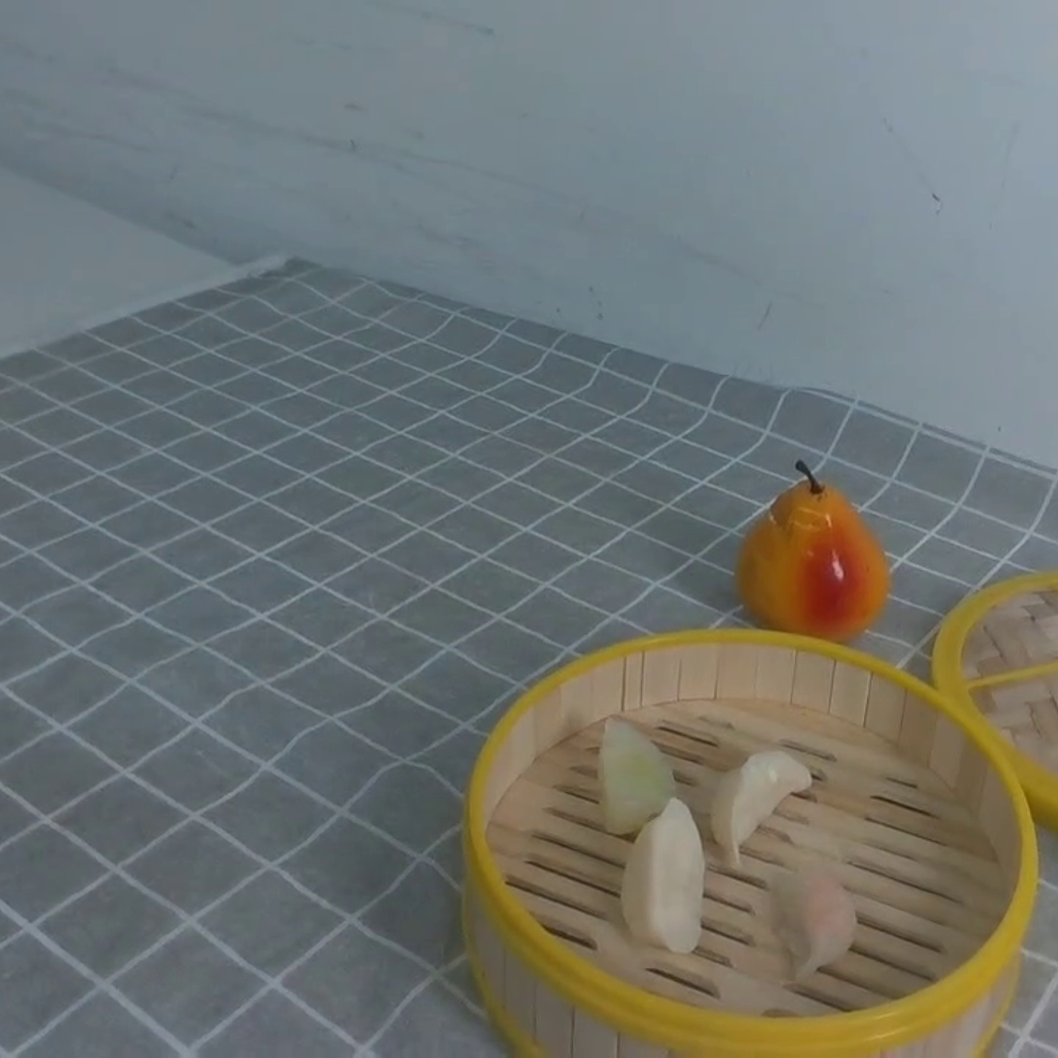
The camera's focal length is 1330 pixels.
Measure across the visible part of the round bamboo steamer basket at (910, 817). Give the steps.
Physical size: about 21.5 cm
Edge pixels: (465, 844), (1035, 844)
Size in the image = 1035 - 465 = 570 px
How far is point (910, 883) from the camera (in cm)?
53.6
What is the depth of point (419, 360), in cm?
97.5
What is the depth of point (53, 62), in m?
1.19
